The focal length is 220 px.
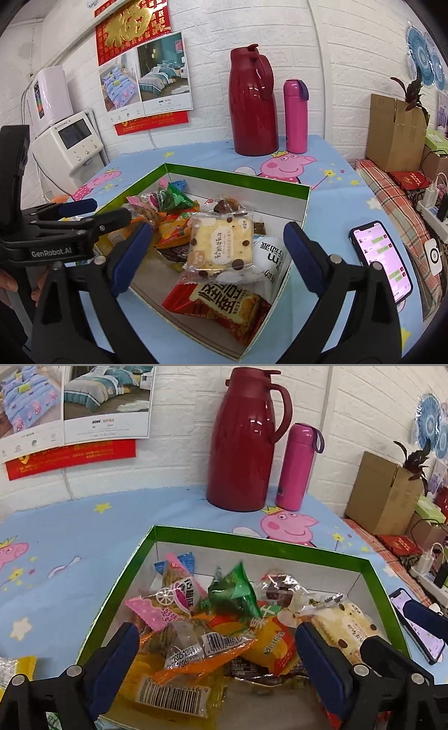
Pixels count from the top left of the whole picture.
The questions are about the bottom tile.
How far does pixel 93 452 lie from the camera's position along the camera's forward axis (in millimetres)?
396

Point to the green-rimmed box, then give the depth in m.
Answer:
[252, 543], 0.252 m

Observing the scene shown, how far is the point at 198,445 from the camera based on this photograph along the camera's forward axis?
1.563 ft

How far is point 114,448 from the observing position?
408mm

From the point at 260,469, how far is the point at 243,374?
0.644 feet

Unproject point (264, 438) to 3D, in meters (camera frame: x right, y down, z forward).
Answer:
(0.078, -0.207, 0.383)

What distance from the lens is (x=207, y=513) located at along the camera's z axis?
0.429 meters

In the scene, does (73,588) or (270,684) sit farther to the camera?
(73,588)

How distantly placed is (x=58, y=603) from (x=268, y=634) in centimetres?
25.1

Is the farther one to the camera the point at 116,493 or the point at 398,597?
the point at 116,493

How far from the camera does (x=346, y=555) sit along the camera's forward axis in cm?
24.4

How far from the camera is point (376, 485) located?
22.37 inches

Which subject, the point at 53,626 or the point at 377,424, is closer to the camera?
the point at 53,626

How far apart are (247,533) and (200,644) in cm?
27.8

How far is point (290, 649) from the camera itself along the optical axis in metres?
0.152

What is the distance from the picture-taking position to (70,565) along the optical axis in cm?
27.7

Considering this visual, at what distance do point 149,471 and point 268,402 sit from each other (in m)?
0.303

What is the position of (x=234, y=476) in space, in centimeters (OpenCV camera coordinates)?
(2.0, -14.1, 42.0)
